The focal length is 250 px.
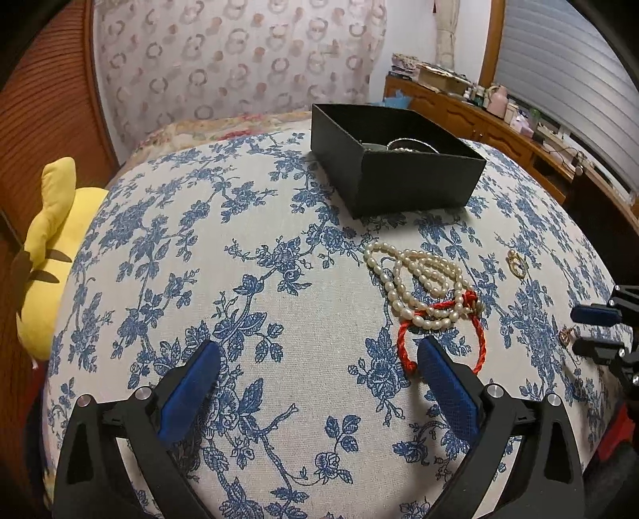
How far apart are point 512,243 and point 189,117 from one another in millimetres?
2148

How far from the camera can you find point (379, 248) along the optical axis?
16.6cm

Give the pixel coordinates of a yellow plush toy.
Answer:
(51,256)

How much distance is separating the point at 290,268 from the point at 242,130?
1.15 metres

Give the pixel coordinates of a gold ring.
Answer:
[517,264]

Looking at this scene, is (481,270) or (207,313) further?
(481,270)

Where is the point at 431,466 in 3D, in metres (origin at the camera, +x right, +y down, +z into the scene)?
(0.055, 0.095, 0.082)

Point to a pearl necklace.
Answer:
(407, 313)

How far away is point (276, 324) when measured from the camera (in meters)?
0.13

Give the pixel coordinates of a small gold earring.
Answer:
[566, 335]

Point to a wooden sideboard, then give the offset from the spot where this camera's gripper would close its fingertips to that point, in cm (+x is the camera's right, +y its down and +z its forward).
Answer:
[498, 123], offset (103.4, -88.9, 80.8)

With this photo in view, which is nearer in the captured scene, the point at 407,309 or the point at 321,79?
the point at 407,309

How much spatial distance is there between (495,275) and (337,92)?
2172 mm

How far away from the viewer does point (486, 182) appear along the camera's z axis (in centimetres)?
25.4

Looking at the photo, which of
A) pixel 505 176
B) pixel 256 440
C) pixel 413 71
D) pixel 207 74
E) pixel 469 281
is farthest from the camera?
pixel 413 71

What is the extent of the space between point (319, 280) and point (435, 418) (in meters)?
0.10

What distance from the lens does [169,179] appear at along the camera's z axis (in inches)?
8.49

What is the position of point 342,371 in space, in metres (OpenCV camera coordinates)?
(0.011, 0.049, 0.114)

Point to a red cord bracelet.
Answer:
[443, 331]

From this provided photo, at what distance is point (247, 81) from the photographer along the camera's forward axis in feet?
4.68

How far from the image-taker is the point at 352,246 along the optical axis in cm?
16.5

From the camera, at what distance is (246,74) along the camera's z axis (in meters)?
1.37

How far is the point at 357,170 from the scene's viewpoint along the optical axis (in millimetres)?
155
